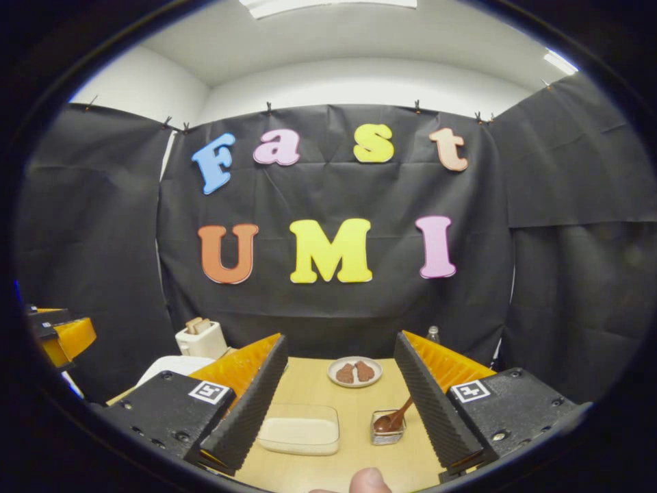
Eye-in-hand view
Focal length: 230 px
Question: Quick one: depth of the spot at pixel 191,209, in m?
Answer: That's 0.895 m.

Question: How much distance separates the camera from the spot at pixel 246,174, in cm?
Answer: 97.6 cm or so.

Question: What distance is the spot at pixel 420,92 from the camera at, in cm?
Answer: Maybe 108.1 cm.

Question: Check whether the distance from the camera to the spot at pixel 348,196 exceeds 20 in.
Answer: Yes.

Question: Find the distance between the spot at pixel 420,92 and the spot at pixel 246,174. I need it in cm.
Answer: Around 135.3 cm, point to point.

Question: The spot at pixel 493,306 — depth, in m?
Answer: Maybe 0.850 m.

